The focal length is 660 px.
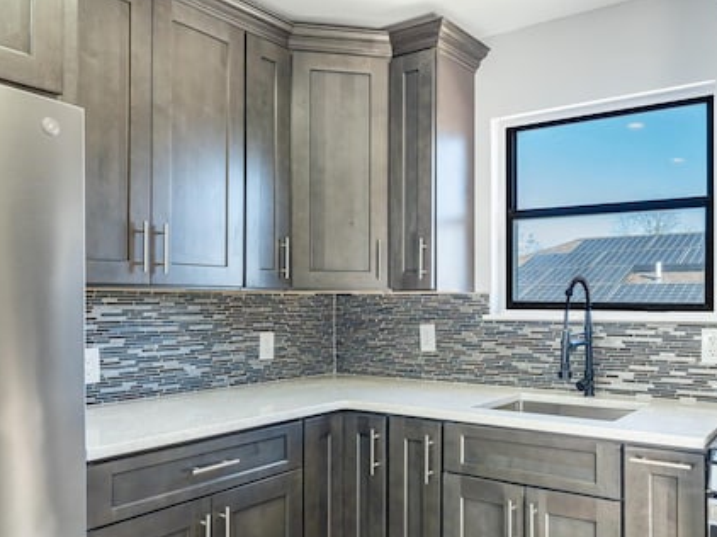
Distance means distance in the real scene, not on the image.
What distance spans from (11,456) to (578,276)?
211cm

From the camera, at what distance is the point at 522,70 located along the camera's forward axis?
2890 millimetres

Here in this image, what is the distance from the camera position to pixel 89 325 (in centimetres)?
249

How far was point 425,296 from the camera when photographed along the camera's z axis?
3149 mm

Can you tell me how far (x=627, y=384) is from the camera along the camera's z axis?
249cm

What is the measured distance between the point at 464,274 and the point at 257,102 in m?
1.12

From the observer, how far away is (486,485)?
218 cm

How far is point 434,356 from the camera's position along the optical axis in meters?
3.10

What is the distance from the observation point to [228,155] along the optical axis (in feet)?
8.46

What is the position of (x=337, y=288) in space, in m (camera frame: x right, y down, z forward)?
(-0.08, 0.08, 2.83)

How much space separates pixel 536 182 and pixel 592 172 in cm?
26

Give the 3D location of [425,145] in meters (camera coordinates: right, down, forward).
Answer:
(0.29, -0.52, 2.81)

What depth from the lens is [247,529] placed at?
2.19 m

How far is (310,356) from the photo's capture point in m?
3.35

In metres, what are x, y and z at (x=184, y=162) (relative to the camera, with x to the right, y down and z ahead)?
(-0.60, -0.37, 2.43)

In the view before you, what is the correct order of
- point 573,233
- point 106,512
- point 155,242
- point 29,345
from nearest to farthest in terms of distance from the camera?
point 29,345 < point 106,512 < point 155,242 < point 573,233

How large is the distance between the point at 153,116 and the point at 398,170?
39.5 inches

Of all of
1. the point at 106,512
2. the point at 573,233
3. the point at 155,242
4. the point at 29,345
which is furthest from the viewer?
the point at 573,233

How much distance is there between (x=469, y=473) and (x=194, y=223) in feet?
4.30

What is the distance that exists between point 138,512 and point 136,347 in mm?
854

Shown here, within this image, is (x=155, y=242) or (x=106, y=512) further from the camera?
(x=155, y=242)

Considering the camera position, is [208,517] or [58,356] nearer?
[58,356]

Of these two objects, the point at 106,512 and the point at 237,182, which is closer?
the point at 106,512
